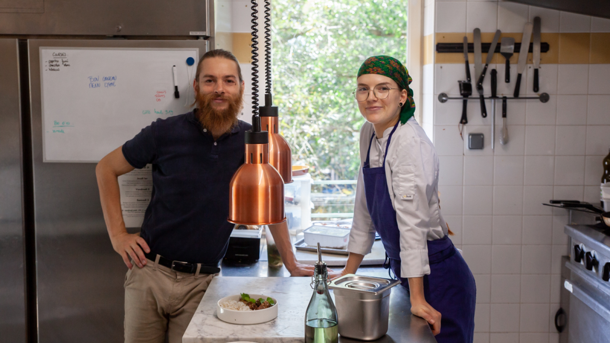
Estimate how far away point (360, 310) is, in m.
1.272
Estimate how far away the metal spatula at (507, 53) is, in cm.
263.1
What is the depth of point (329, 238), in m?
2.367
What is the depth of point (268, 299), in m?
1.451
